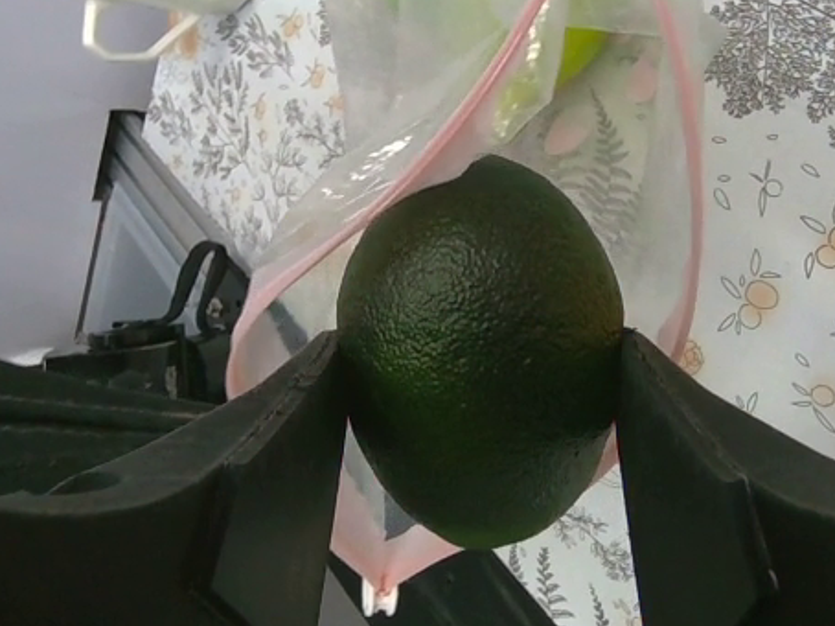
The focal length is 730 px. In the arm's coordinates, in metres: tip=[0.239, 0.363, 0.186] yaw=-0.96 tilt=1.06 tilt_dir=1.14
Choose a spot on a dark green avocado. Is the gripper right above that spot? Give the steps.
Dark green avocado: at (480, 347)
Spot straight below the gripper: (484, 349)
Error right in the picture ≈ 0.018 m
Error up in the picture ≈ 0.005 m
Picture right, in the arm's axes = (cos(yaw), sin(yaw)) = (cos(-0.96), sin(-0.96)) = (0.574, -0.819)
Picture up, in the arm's axes = (-sin(yaw), cos(yaw)) = (0.819, 0.574)
Move = error right × picture right + error up × picture up = 0.018 × (0.574, -0.819) + 0.005 × (0.819, 0.574) = (0.014, -0.012) m
New position = tip + move = (0.239, 0.363) + (0.014, -0.012) = (0.253, 0.351) m
Length of the move = √(0.014² + (-0.012)²) = 0.018 m
Lined up (within 0.02 m)? 0.018 < 0.02, so yes
